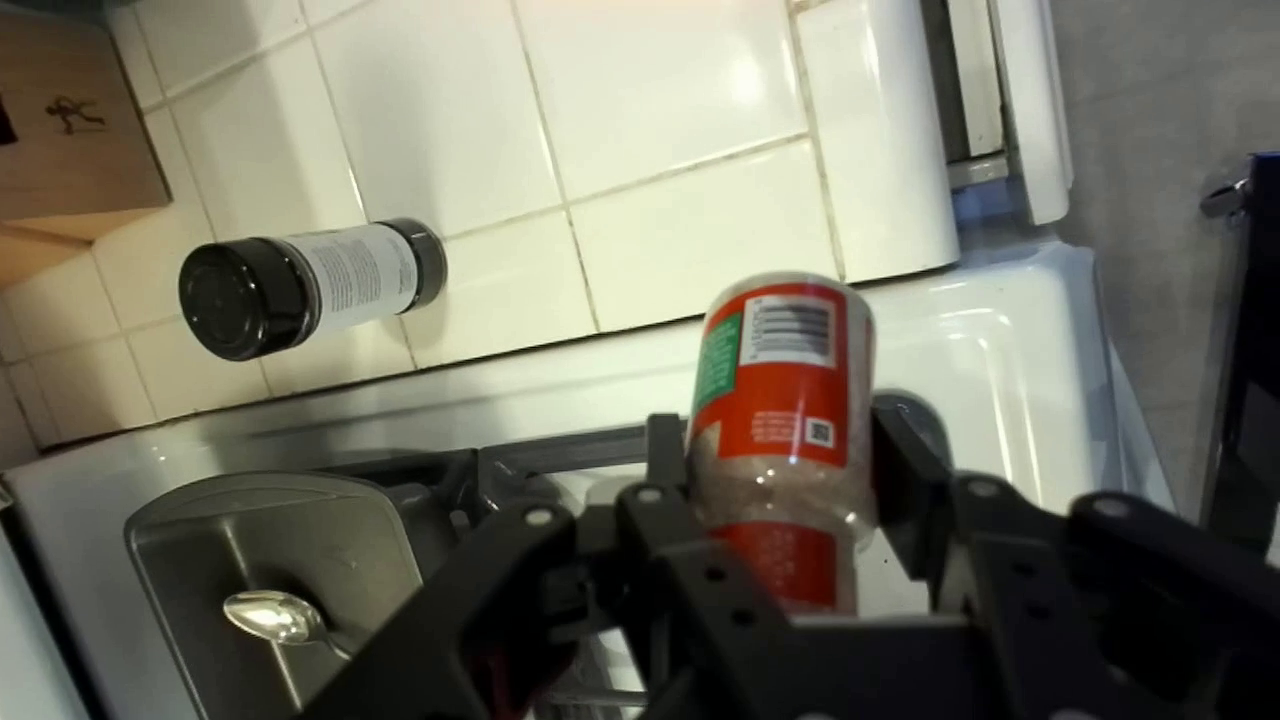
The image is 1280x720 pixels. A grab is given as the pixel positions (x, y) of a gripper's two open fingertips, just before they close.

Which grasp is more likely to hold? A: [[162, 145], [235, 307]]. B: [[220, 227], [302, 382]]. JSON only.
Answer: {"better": "B", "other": "finger_hits_object"}

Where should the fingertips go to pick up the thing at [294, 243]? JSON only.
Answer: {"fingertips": [[258, 207], [309, 370]]}

